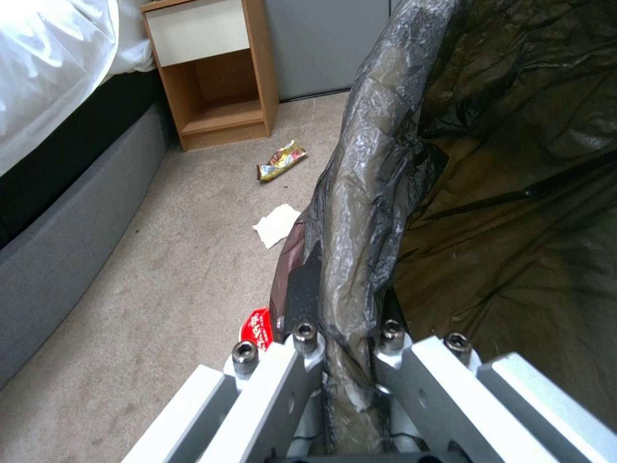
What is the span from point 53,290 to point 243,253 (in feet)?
1.41

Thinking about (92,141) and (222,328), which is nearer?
(222,328)

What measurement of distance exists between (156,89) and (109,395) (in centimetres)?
82.9

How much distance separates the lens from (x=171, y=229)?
0.90 metres

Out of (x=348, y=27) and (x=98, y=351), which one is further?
(x=348, y=27)

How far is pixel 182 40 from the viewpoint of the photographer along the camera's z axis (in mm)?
1052

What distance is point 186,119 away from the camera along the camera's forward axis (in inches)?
48.81

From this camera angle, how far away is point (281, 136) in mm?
1173

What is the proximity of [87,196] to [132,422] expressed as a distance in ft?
1.58

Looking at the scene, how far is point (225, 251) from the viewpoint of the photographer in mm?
807

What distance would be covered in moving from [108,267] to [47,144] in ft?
0.85

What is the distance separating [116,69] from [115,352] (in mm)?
640

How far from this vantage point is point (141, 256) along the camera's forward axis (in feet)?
2.75

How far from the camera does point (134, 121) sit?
1004 millimetres

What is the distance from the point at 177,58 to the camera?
42.63 inches

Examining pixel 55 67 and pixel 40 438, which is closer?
pixel 40 438

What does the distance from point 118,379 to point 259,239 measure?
0.38 m

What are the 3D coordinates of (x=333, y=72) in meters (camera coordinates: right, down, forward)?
(0.111, -0.519, 1.342)

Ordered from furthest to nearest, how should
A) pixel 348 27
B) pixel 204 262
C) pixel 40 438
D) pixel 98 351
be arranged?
1. pixel 348 27
2. pixel 204 262
3. pixel 98 351
4. pixel 40 438

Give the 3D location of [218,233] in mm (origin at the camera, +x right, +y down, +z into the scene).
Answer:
(-240, -2, 854)

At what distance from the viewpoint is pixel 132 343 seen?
2.154ft

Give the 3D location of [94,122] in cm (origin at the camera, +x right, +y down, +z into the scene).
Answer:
(-58.5, -23.1, 85.4)

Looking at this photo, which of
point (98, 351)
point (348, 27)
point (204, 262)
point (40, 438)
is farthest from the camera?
point (348, 27)
